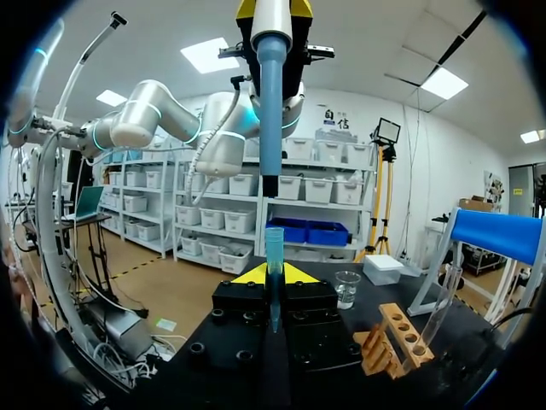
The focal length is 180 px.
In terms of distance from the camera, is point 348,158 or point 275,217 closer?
point 348,158

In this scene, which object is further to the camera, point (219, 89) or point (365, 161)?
point (219, 89)

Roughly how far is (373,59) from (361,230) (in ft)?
7.00

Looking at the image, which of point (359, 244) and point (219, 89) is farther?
point (219, 89)

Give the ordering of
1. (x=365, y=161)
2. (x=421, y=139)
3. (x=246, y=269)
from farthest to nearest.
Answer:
(x=421, y=139), (x=365, y=161), (x=246, y=269)

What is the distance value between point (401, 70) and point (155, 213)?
13.922 feet

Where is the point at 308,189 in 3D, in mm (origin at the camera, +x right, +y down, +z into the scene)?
(308, -100, 1735)

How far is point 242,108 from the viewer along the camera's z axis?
32.4cm

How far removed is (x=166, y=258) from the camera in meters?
2.11

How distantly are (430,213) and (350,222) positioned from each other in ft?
4.74

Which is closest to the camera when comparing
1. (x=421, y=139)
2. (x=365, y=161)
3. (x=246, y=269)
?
(x=246, y=269)

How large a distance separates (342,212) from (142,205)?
10.469 ft

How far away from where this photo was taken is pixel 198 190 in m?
2.08

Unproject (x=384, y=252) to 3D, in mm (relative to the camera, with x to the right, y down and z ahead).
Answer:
(1479, 727, 2081)

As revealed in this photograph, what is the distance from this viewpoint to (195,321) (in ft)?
3.48

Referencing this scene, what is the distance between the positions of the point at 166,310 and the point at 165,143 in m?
2.04

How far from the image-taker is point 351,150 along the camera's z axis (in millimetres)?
1736

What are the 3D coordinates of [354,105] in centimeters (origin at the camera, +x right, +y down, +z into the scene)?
(114.5, -138.2, 221.9)

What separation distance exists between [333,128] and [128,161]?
3.46 metres

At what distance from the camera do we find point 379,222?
7.013 ft

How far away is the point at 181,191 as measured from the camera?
2.06 metres

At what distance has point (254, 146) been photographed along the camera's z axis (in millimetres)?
2053

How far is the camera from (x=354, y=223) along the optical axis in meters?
2.24
